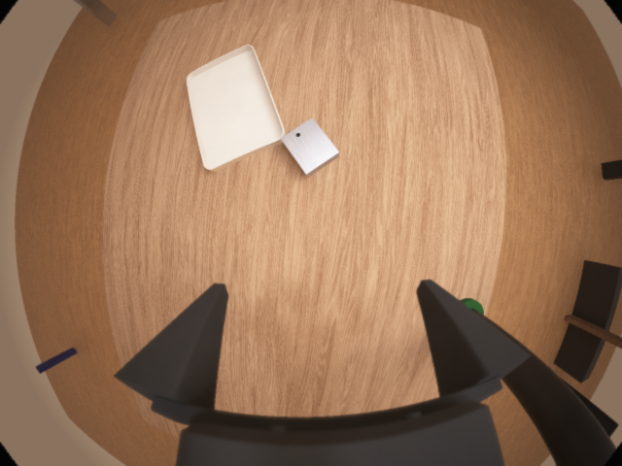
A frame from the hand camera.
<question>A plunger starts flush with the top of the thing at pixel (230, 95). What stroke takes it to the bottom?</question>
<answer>approximately 1.9 cm</answer>
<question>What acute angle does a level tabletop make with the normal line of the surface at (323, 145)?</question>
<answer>approximately 90 deg</answer>
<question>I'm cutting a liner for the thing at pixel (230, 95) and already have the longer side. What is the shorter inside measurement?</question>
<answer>approximately 16.1 cm</answer>
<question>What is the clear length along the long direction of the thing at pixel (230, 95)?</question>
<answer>approximately 25.1 cm</answer>
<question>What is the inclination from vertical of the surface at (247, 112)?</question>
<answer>approximately 90 deg</answer>
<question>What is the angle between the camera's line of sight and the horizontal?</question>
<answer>approximately 84 deg</answer>
